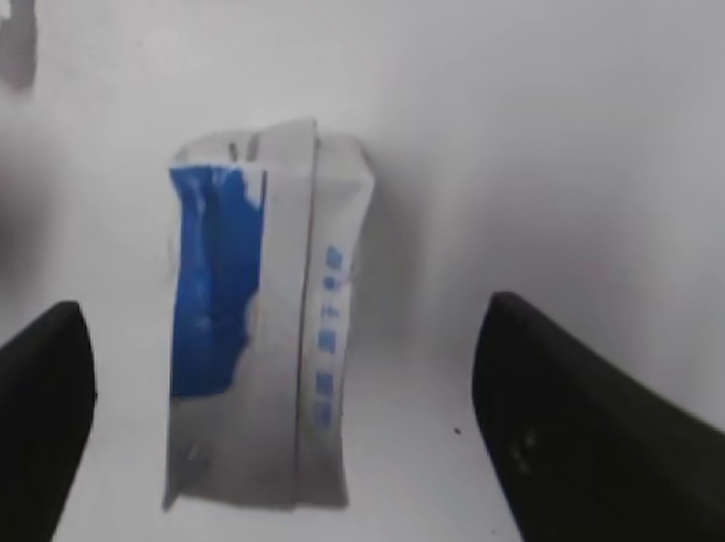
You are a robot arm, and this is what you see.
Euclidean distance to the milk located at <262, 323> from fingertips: 0.7 cm
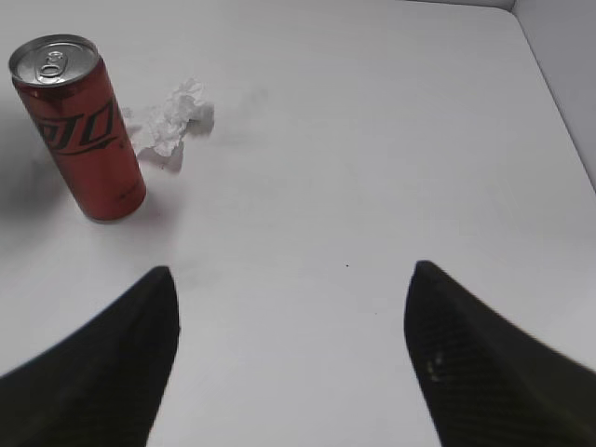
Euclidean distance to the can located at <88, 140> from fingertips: 25.0 cm
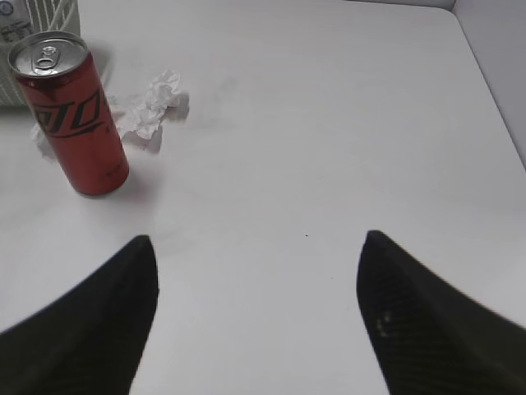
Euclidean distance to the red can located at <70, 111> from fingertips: 24.4 cm
